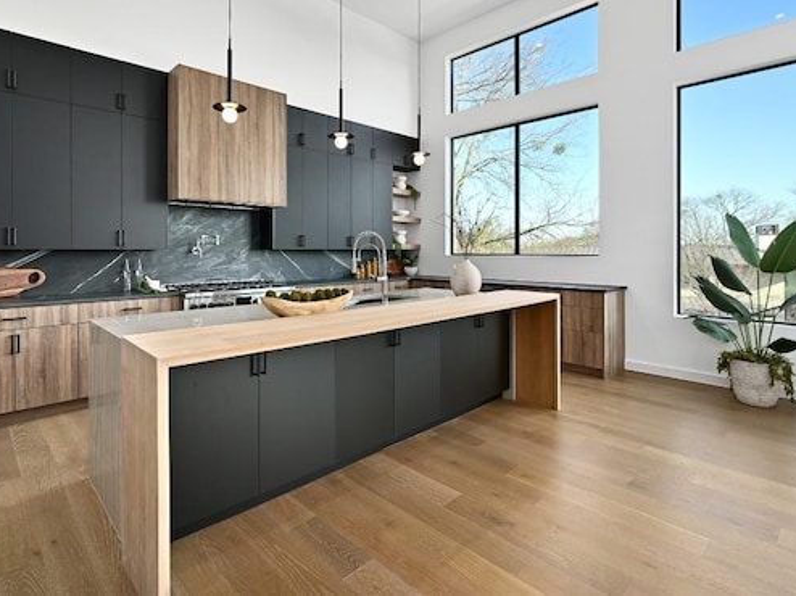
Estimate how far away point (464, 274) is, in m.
3.434
